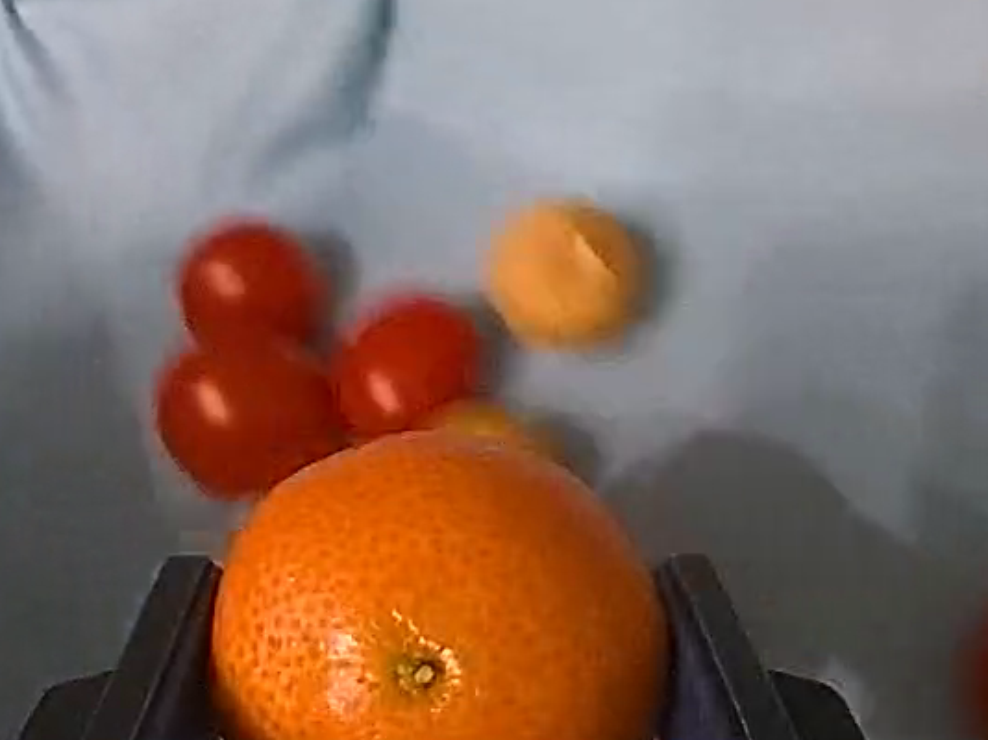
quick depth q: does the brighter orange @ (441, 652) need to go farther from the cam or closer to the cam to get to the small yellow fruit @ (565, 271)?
farther
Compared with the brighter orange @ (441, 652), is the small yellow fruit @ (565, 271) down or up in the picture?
up
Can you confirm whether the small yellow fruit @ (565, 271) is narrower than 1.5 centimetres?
no
